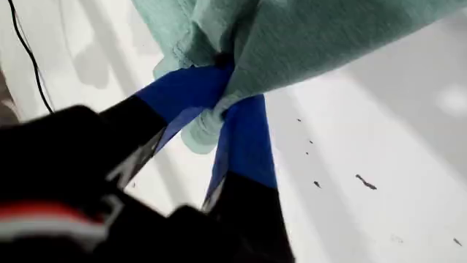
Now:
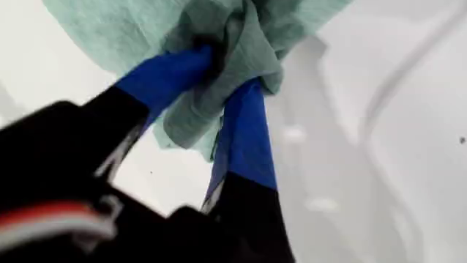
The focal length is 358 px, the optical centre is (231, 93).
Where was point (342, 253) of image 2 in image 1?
out of view
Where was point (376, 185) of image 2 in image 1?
out of view
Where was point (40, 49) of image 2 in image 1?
out of view
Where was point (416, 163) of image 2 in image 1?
out of view
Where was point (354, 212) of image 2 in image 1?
out of view
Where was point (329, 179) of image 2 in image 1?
out of view
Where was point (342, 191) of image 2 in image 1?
out of view
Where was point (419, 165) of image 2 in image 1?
out of view
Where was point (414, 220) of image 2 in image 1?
out of view
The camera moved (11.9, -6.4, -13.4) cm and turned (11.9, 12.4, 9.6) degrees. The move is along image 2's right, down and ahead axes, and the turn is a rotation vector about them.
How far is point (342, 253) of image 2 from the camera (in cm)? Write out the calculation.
Same point in image 1: out of view, so can't triangulate
Estimated depth ≈ 21.3 cm
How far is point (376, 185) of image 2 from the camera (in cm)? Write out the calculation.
Same point in image 1: out of view, so can't triangulate
Estimated depth ≈ 18.5 cm
